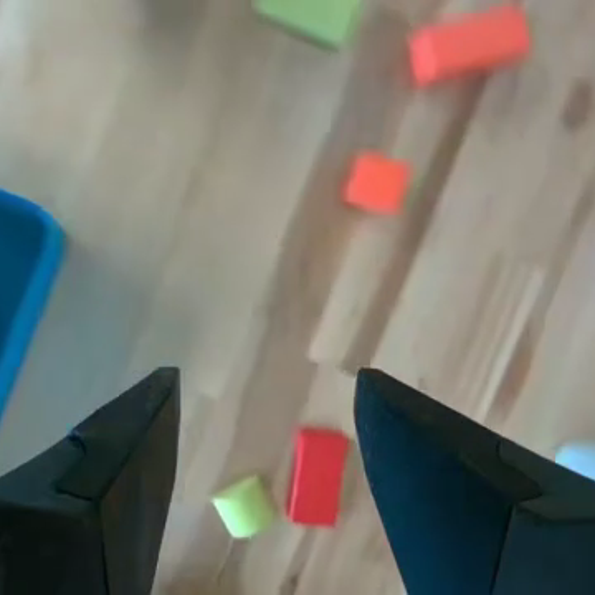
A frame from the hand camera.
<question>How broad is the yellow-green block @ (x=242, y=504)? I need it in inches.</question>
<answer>1.4</answer>
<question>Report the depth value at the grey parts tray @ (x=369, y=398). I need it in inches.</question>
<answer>not found</answer>
